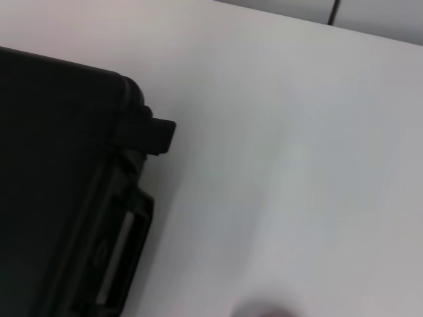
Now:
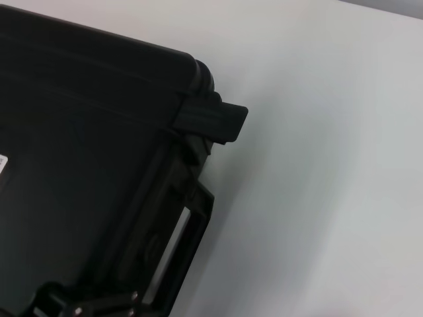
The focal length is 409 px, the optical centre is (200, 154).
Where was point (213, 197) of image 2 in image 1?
[153, 199]
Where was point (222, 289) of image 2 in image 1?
[169, 280]
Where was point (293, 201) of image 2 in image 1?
[224, 193]
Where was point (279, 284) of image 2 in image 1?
[218, 268]
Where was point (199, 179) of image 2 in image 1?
[139, 185]
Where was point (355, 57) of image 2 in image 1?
[267, 61]
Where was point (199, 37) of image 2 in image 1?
[126, 48]
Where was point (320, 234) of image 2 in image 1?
[250, 220]
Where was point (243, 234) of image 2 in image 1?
[183, 228]
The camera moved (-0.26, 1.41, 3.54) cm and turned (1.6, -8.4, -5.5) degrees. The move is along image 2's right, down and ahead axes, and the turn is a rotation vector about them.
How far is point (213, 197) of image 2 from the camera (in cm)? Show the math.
Match in image 1: (153, 199)
Lens distortion: small
Corrected for the turn = (153, 199) rotated by (-1.6, 8.4, 5.5) degrees = (208, 208)
Parallax in y = 208 - 197 = 11 px
Pixels from centre = 208 - 154 = 54 px
Depth = (focal length * move down - pixels from centre * move ahead) / parallax = (409 * 1.41 - 54 * 3.54) / 11 = (576.69 - 191.16) / 11 = 385.53 / 11 = 35.0 cm
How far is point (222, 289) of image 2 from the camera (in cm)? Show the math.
Match in image 1: (169, 280)
Lens distortion: small
Corrected for the turn = (169, 280) rotated by (-1.6, 8.4, 5.5) degrees = (216, 292)
Parallax in x = 216 - 222 = -6 px, too small to triangulate
Depth: about 34.9 cm
